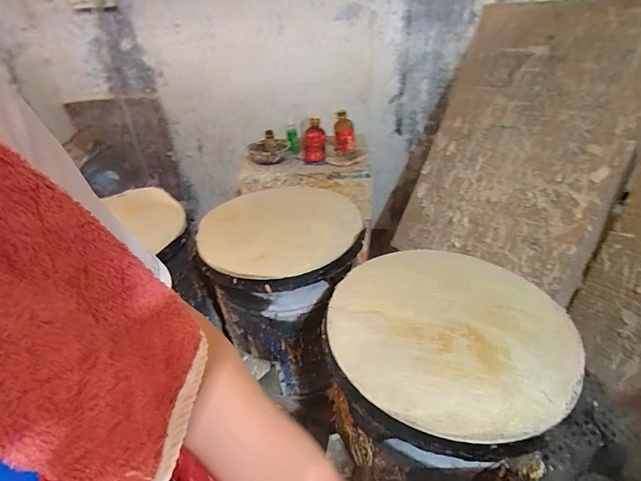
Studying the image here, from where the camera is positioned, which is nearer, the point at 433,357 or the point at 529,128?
the point at 433,357

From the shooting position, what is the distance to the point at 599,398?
0.900m

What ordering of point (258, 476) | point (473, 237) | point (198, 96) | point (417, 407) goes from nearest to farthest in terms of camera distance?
point (258, 476) < point (417, 407) < point (473, 237) < point (198, 96)

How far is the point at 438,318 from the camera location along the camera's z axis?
591 millimetres

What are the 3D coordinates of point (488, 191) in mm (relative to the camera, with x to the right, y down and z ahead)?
(558, -164, 1208)

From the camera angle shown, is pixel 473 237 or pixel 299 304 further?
pixel 473 237

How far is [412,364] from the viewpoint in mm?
528

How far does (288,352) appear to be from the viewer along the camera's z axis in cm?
86.5

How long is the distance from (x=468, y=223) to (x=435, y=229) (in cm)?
12.2

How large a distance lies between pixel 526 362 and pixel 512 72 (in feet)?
3.508

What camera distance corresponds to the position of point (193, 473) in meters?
0.476

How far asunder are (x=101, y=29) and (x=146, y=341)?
5.799ft

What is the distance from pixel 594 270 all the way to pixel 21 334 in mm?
1351

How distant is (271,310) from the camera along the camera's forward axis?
79.2 cm

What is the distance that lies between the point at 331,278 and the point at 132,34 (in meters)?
1.480

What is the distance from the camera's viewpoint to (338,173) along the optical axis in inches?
44.95

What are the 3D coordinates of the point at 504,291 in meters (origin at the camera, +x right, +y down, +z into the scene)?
(0.325, 0.090, 0.641)

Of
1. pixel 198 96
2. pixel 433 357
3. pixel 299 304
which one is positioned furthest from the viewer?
pixel 198 96

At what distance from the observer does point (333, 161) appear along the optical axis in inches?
46.59

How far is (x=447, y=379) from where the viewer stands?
0.508m

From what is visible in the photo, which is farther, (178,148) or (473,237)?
(178,148)

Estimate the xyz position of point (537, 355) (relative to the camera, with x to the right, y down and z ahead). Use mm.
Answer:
(319, 169, 533)

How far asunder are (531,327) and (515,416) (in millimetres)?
169
